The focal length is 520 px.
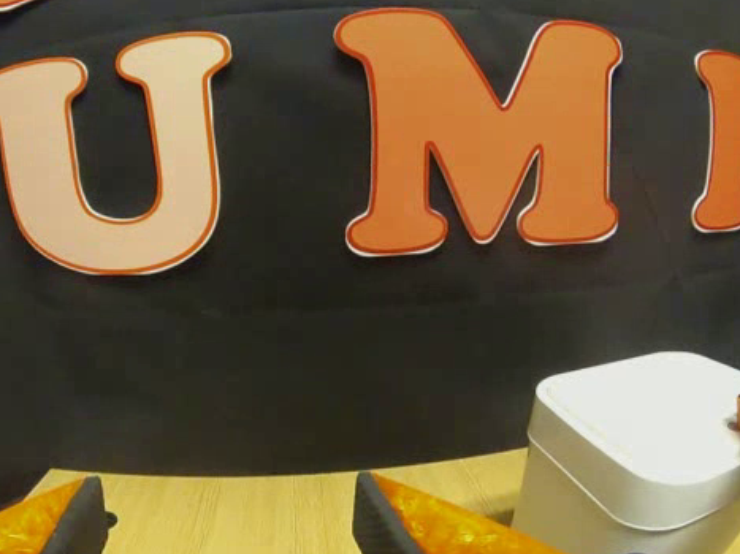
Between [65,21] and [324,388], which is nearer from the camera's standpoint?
[65,21]

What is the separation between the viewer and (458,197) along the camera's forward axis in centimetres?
55.7

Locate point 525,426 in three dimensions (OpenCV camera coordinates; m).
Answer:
(0.236, 0.239, 0.687)

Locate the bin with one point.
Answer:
(647, 459)

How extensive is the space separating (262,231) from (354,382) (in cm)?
23.7

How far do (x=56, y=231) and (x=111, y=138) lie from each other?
14.0cm

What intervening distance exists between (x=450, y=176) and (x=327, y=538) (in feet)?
1.601

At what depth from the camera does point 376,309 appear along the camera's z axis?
0.585m

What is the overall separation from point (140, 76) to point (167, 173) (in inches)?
4.94

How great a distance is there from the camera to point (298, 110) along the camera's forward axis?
50.1cm

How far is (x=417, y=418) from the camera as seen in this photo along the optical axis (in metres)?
0.643

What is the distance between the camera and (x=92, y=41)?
436mm

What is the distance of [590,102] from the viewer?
1.786 feet

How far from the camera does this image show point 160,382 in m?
0.565

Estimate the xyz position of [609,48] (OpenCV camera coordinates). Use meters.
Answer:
(0.323, -0.308, 0.527)

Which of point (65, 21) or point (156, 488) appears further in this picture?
point (156, 488)

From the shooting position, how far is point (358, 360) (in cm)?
60.1
